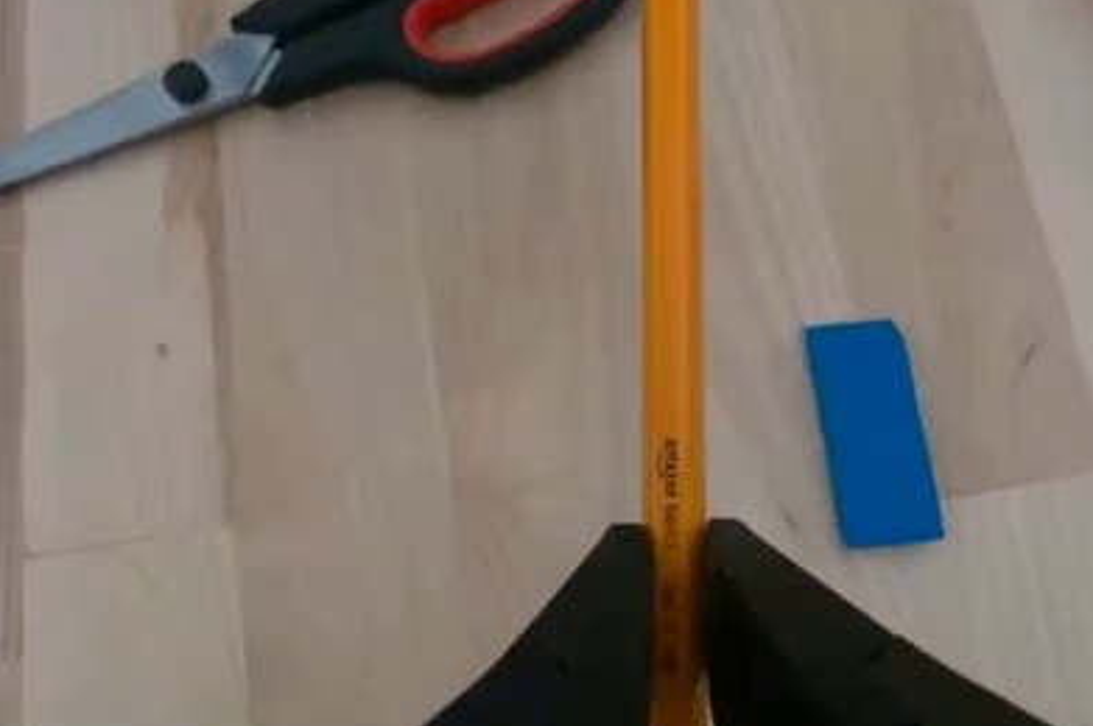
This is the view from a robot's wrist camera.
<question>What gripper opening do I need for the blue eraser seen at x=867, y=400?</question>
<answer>Around 21 mm, I'd say.</answer>
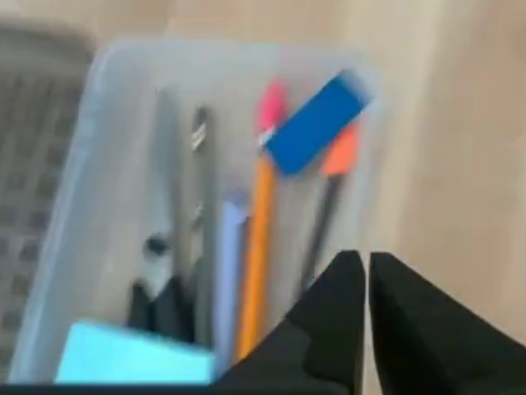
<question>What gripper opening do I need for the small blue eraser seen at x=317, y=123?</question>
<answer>Around 19 mm, I'd say.</answer>
